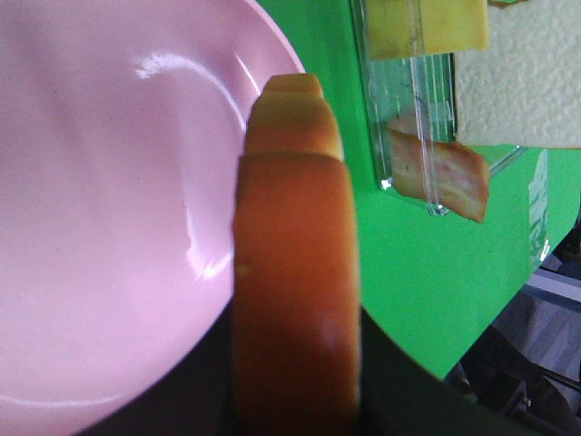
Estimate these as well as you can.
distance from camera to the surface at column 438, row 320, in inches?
16.5 in.
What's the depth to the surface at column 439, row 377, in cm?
About 44.4 cm from the camera.
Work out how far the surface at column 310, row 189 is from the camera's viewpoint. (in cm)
That's 6.7 cm.
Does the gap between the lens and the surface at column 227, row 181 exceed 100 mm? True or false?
True.
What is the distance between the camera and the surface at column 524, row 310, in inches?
I'd estimate 101.5 in.
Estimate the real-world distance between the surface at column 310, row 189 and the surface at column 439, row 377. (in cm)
Around 44.2 cm.
